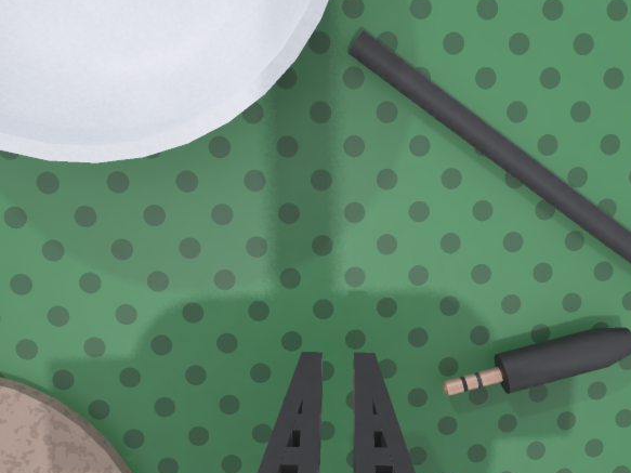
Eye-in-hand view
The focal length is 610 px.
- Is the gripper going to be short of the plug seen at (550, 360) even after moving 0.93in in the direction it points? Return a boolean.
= False
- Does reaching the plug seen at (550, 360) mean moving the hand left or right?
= right
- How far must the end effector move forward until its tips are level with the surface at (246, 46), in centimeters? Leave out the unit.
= 4.2
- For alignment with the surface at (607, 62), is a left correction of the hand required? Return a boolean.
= False
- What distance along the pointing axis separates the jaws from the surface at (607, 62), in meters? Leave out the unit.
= 0.056
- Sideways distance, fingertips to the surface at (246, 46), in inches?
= left: 0.7
